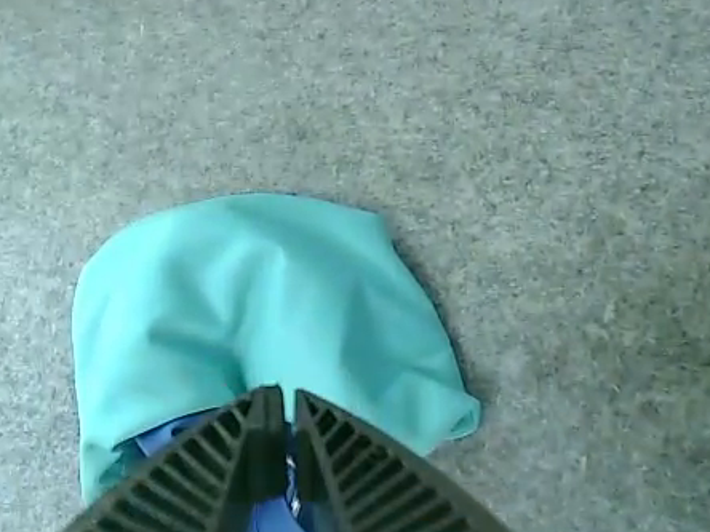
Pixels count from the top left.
[request] What is the Euclidean distance between the spot at pixel (518,443) and the spot at pixel (107,114)? [inches] A rough figure will do. Leave out the unit.
[reply] 12
[request] What is the Euclidean distance between the spot at pixel (421,227) and the spot at pixel (552,424)? [inches] A rough figure will do. Leave out the unit.
[reply] 4
[request] What is the Euclidean distance between the spot at pixel (211,240) and the spot at pixel (266,460)? [inches] A rough figure will do. Leave out the unit.
[reply] 8
[request] Camera distance of the spot at pixel (518,443)? [inches] A rough figure will do. Leave out the unit.
[reply] 13
[request] Determine whether the spot at pixel (211,240) is located at a distance greater than 30 inches from the camera.
[reply] no
[request] how far away is the spot at pixel (107,114) from the camera in this shot
[inches] A rough figure will do. Leave out the unit.
[reply] 17
[request] If I'm looking through this camera, how far away is the spot at pixel (266,460)? [inches] A rough figure will do. Leave out the unit.
[reply] 5
